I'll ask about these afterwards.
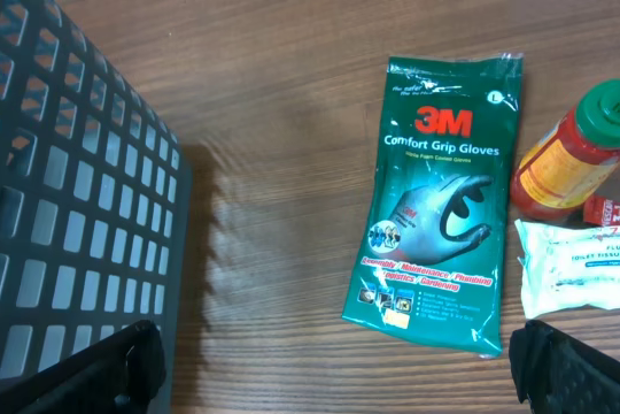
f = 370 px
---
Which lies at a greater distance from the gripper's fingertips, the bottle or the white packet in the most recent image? the white packet
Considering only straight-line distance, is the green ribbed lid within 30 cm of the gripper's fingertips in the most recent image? yes
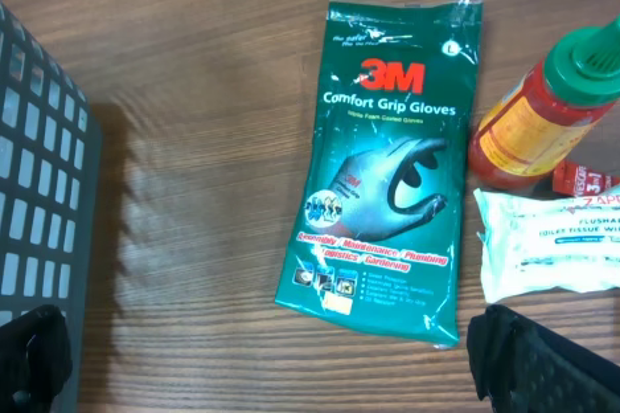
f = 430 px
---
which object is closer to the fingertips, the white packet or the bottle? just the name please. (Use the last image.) the bottle
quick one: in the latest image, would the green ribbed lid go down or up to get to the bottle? down
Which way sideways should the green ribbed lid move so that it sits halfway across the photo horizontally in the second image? left
